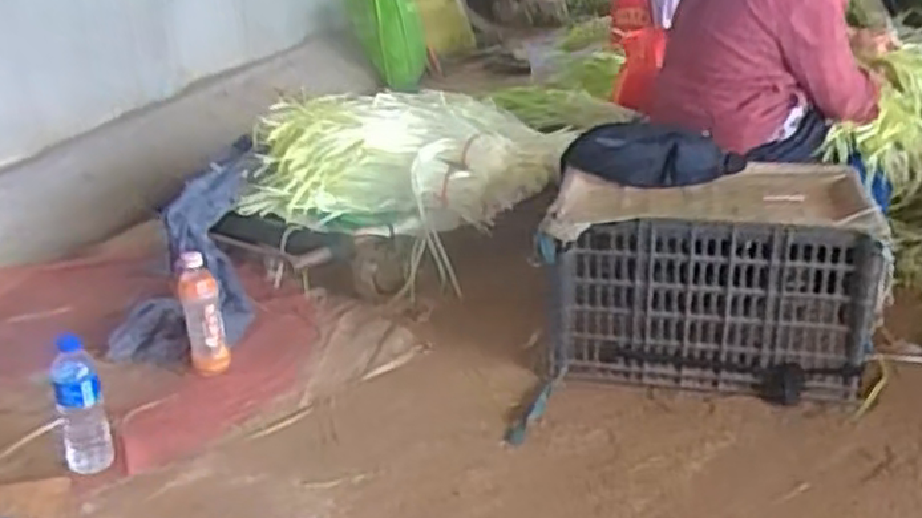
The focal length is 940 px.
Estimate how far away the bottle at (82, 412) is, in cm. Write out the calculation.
Edge pixels: (66, 333), (93, 473)
Actual size ≈ 21.0 cm
Size in the image = √((93 − 66)² + (473 − 333)²) = 143 px
Distance = focal length × actual size / size in the image = 940 × 21.0 / 143 = 138.0 cm
